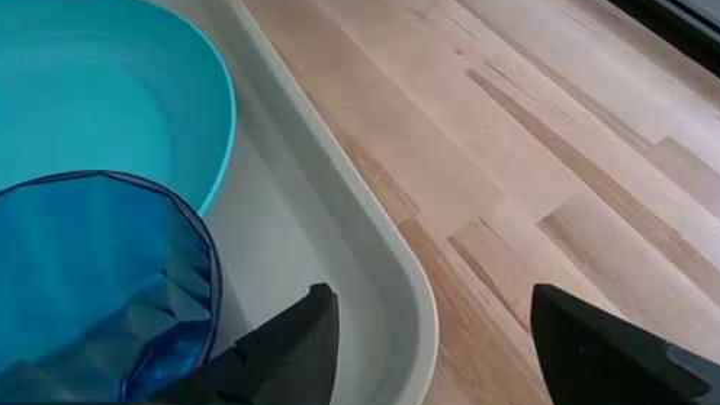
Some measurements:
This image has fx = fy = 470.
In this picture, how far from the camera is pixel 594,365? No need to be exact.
approx. 8 centimeters

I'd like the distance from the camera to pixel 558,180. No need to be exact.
approx. 27 centimeters

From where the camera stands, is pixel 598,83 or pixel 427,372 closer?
pixel 427,372

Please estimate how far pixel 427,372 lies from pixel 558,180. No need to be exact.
approx. 14 centimeters

